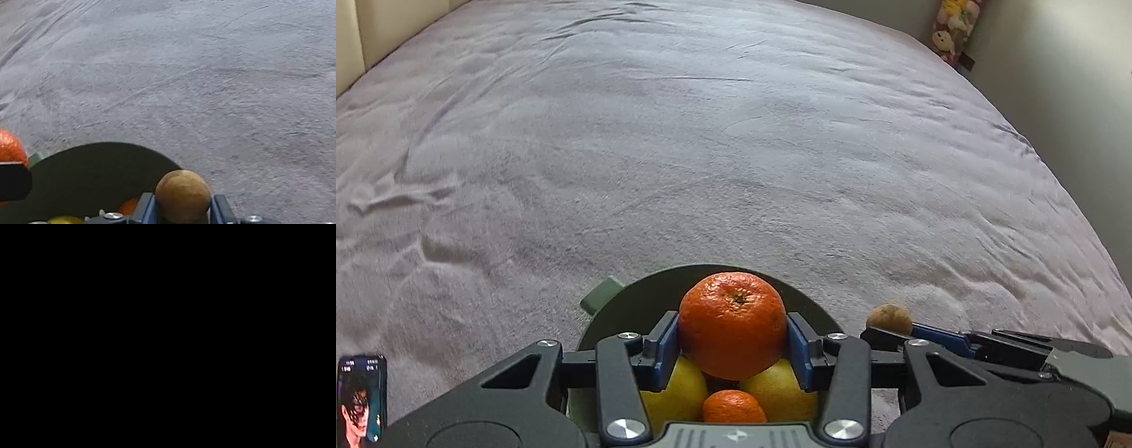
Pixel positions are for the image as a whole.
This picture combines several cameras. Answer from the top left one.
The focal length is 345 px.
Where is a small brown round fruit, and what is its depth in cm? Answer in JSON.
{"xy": [183, 196], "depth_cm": 13.5}
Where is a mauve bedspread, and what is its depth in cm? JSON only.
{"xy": [281, 42], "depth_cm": 44.5}
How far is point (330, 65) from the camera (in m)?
0.387
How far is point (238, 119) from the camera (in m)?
0.368
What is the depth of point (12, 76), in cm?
61.4
